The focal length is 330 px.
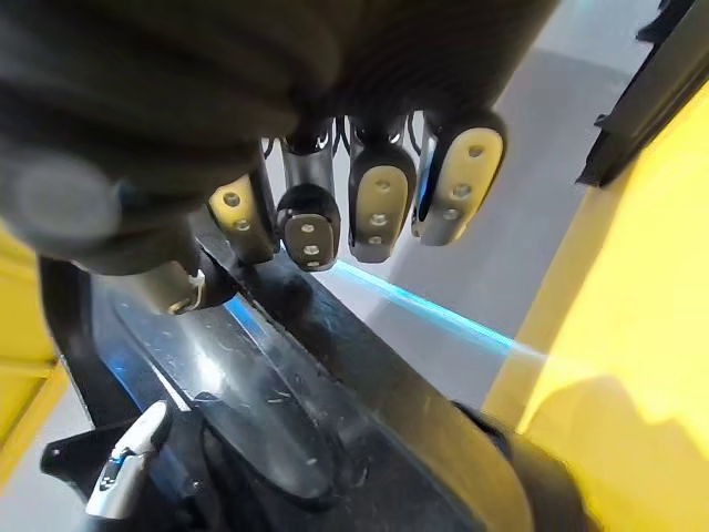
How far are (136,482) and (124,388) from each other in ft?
0.32

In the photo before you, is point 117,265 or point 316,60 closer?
point 316,60

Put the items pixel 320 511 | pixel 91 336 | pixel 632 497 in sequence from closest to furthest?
pixel 632 497, pixel 320 511, pixel 91 336

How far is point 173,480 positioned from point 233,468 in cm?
3.3

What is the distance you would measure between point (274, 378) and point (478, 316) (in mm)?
668

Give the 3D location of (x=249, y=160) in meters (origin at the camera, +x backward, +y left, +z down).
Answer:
(-0.065, 0.018, -0.023)

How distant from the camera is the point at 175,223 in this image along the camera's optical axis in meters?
0.07

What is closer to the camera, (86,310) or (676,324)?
(676,324)

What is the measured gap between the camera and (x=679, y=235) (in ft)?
0.65

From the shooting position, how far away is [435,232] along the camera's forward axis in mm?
107

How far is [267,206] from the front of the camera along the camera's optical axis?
99mm

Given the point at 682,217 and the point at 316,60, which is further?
the point at 682,217

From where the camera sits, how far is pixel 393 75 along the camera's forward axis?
0.199 ft

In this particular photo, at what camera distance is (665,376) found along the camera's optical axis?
153mm

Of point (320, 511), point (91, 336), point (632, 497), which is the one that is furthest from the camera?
point (91, 336)

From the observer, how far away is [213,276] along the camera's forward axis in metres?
0.11

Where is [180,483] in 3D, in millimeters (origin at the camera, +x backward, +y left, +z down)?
(-191, 94, 116)

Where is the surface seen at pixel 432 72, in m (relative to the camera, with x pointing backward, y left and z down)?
(-0.060, -0.016, -0.037)

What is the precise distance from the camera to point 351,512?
0.584ft

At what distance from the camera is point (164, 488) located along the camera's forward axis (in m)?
0.19

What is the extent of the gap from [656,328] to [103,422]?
1.033 feet

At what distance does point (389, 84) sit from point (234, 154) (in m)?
0.03

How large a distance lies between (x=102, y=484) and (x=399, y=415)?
134 millimetres
